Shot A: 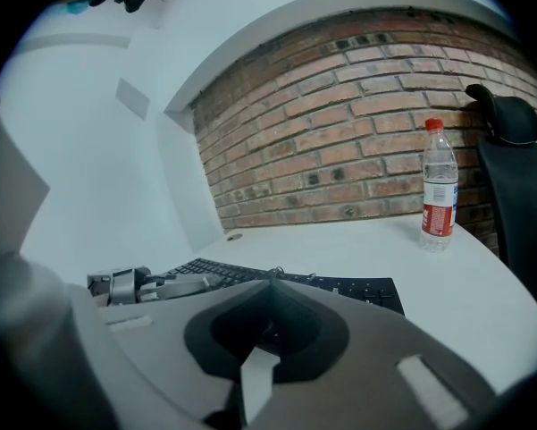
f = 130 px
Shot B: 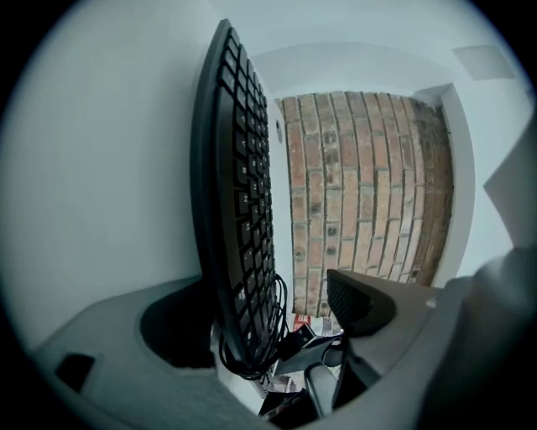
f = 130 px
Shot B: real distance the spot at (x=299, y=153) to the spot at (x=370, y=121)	30.2 cm
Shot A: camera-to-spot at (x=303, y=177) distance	44.7 cm
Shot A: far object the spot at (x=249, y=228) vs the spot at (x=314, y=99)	The spot at (x=249, y=228)
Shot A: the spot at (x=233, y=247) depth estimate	48.3 cm
